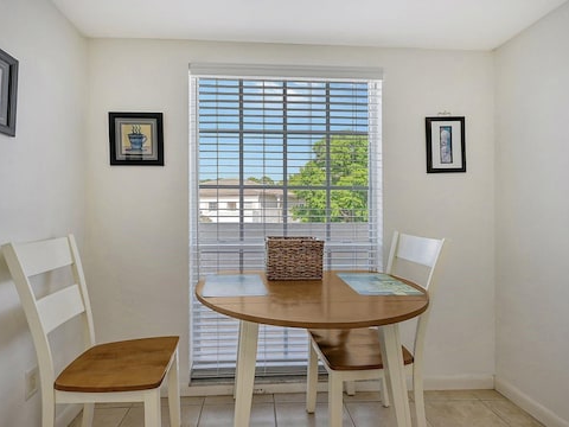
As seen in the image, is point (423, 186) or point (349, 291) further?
point (423, 186)

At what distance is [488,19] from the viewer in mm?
2016

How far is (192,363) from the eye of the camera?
7.46 feet

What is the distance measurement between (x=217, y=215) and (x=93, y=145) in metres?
0.85

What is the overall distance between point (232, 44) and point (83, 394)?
6.48 feet

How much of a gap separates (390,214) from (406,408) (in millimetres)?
1243

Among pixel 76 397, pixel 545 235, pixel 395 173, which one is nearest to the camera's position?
pixel 76 397

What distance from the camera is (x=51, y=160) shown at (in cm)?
178

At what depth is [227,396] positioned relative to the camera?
222 centimetres

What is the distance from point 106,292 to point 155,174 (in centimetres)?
77

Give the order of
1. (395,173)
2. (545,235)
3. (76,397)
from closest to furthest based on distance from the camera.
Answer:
(76,397) → (545,235) → (395,173)

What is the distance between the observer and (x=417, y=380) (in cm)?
161

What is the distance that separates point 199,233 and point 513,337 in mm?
1993

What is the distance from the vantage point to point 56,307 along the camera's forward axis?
4.70 feet

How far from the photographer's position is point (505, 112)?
228 cm

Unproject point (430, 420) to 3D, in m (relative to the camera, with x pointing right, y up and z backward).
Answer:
(0.80, -1.13, -2.03)

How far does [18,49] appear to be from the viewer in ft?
4.96

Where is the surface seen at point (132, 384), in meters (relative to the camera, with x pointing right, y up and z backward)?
(-0.55, -0.62, -1.30)

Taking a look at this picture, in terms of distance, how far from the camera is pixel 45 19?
1729mm

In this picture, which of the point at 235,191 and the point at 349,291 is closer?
the point at 349,291

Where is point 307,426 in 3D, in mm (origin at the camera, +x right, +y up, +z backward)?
(119, -1122, -1938)

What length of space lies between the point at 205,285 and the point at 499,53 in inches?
89.3

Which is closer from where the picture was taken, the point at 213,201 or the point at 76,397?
the point at 76,397
